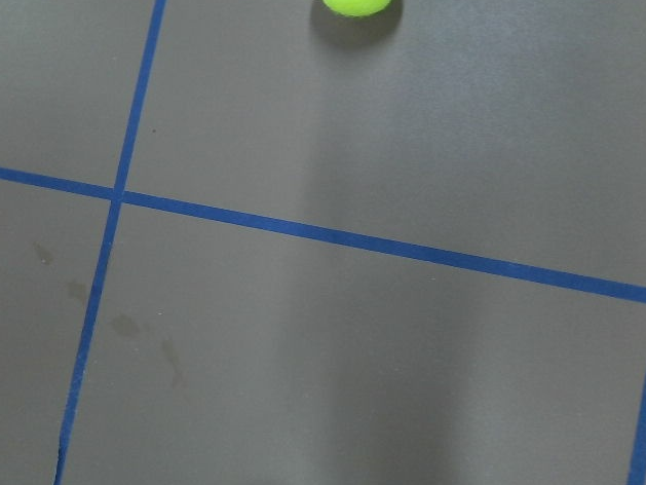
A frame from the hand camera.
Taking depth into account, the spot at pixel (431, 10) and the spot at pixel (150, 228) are 27.2 centimetres apart.
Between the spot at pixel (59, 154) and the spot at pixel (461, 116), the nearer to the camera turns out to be the spot at pixel (461, 116).
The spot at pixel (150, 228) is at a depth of 38.0 centimetres.
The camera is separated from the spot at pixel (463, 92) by 33.6 centimetres.
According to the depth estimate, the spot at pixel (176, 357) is 36.8 centimetres from the camera.
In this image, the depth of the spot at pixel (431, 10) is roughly 34.5 centimetres.
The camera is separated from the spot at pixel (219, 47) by 37.9 centimetres.
